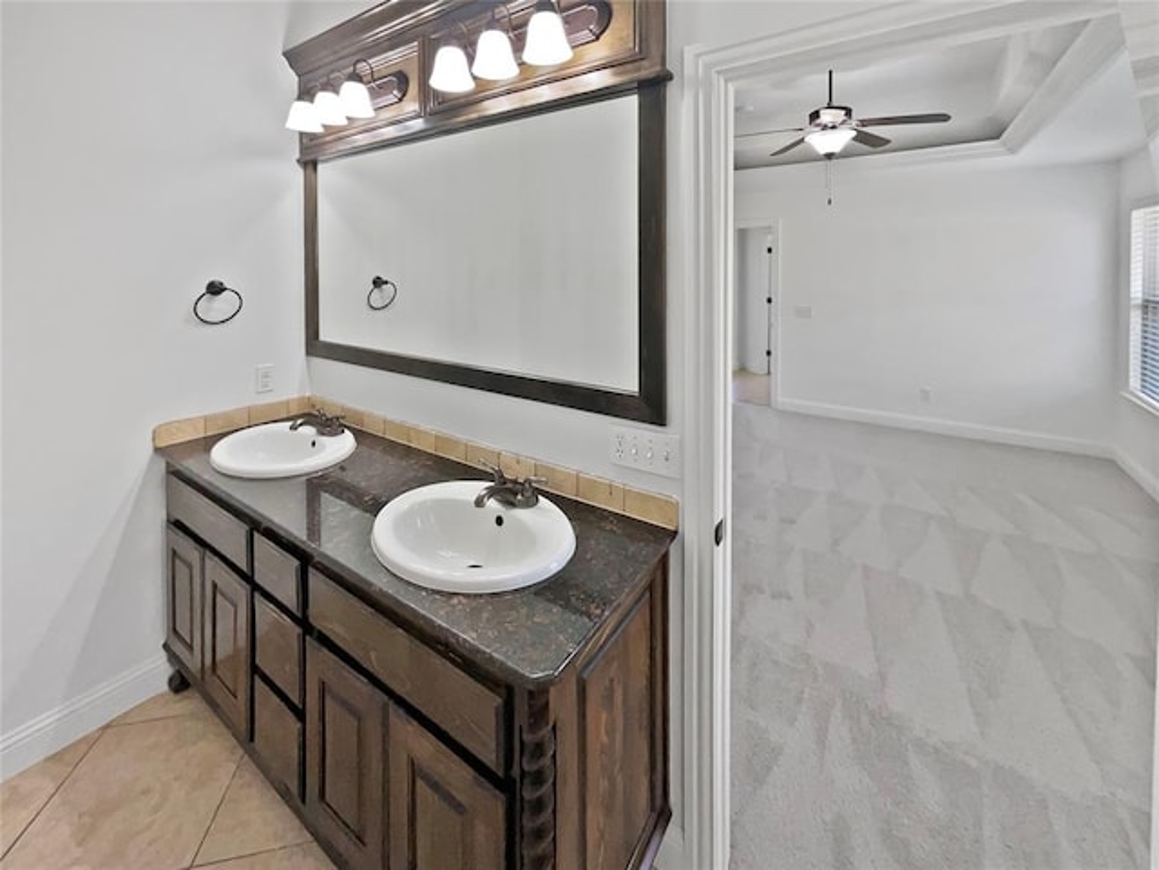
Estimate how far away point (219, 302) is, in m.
2.176
